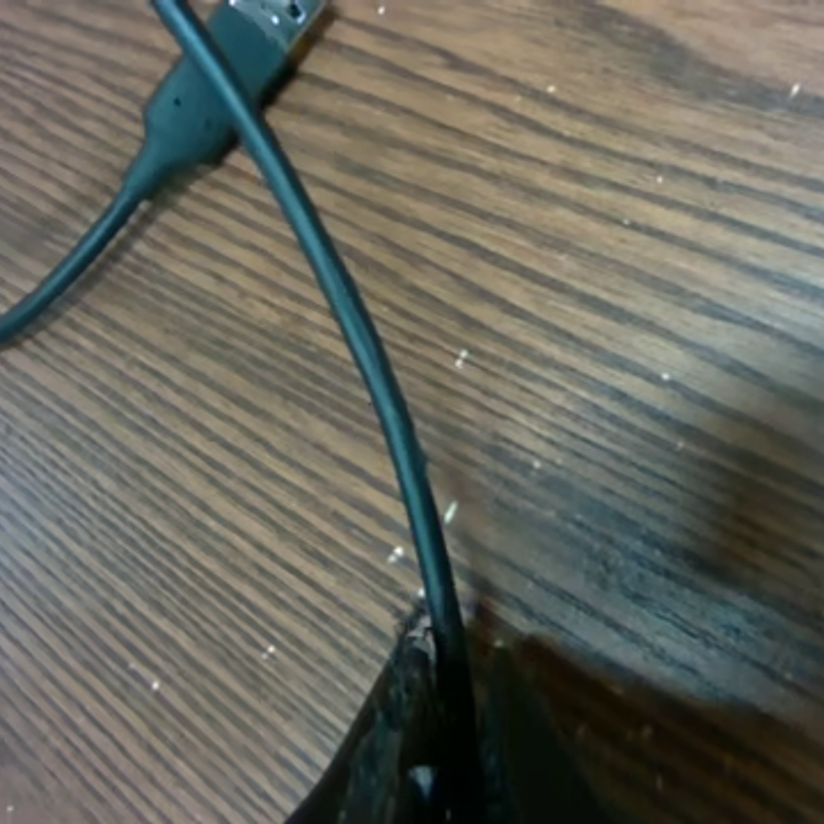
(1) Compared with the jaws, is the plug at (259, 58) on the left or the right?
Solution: Left
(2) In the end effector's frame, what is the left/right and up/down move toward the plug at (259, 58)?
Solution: Left: 3.9 cm and up: 7.3 cm
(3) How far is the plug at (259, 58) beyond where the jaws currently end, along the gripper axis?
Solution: Around 7.4 cm
